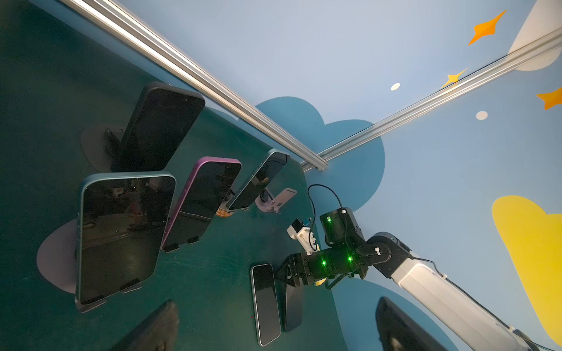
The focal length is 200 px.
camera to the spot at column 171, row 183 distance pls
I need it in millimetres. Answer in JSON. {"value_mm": 190}
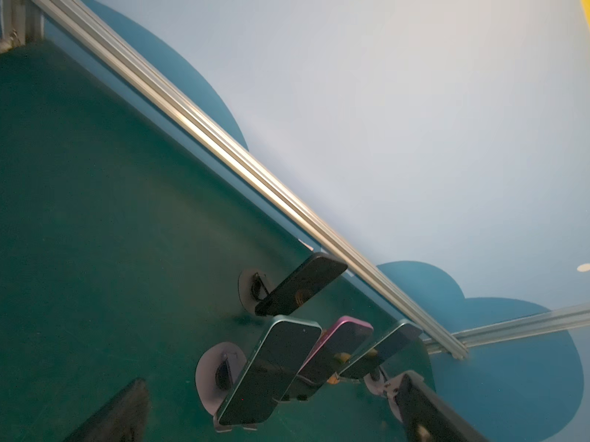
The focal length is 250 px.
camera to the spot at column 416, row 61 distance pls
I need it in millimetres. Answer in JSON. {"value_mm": 369}
